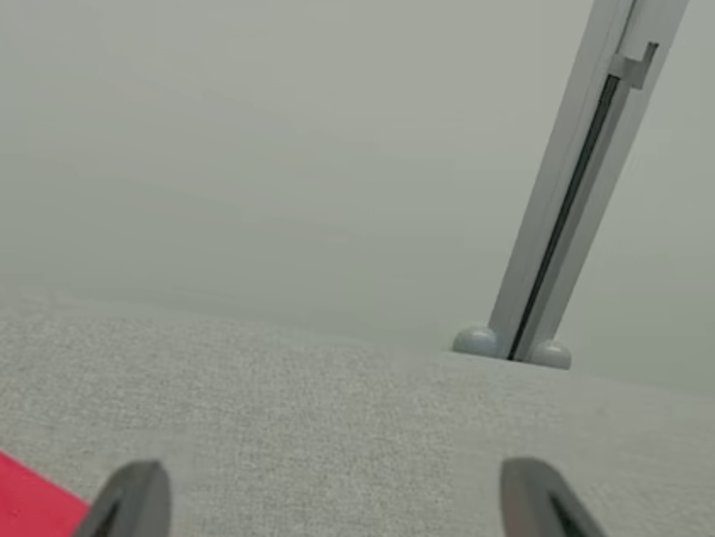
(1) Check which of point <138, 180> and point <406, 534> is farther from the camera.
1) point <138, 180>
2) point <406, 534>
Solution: 1
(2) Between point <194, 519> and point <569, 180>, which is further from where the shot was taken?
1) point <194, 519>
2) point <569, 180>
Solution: 2
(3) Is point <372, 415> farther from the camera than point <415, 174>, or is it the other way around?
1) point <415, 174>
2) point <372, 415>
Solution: 1
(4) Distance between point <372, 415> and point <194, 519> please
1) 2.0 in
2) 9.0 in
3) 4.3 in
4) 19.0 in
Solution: 3
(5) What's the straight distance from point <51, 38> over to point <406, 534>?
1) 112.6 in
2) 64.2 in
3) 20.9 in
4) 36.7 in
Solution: 3
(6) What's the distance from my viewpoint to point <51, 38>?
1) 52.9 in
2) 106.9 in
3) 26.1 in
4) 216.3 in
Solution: 3
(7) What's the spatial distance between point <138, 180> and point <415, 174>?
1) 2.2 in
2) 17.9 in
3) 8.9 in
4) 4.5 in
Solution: 3
